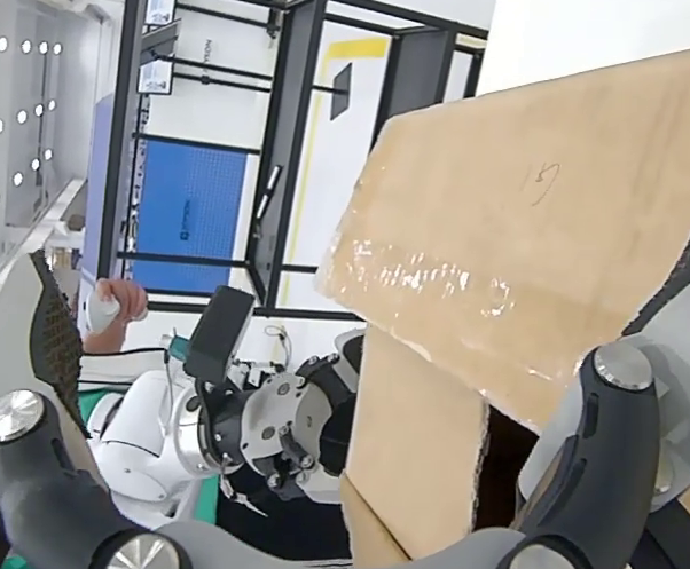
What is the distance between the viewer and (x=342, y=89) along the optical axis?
8.859 feet

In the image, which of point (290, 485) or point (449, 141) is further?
point (290, 485)

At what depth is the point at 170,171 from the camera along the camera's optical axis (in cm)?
278.3

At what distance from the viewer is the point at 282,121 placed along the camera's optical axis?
1315 millimetres

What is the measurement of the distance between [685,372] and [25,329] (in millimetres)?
110

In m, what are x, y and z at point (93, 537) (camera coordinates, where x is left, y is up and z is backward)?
(0.029, -0.029, -0.069)

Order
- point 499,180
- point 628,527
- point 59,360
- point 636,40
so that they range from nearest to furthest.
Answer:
point 628,527 < point 59,360 < point 499,180 < point 636,40

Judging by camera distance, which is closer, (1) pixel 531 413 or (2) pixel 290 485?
(1) pixel 531 413

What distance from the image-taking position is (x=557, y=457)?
0.082m

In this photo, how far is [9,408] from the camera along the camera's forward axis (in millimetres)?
86

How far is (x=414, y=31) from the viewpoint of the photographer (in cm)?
145.6

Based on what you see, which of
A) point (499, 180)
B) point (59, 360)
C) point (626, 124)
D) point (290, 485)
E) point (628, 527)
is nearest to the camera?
point (628, 527)

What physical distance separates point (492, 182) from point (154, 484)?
0.407m

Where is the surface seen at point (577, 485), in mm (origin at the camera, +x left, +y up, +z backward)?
(-30, -26, -73)

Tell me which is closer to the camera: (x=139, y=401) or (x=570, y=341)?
(x=570, y=341)

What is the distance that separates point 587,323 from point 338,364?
304 mm

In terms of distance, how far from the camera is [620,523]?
71 millimetres

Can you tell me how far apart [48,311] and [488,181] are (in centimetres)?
17.6

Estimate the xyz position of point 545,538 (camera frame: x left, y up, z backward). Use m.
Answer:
(-0.024, -0.030, -0.068)

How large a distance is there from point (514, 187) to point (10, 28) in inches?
253.26

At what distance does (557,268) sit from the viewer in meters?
0.187

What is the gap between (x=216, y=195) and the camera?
287.8 centimetres

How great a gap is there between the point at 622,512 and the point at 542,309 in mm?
121
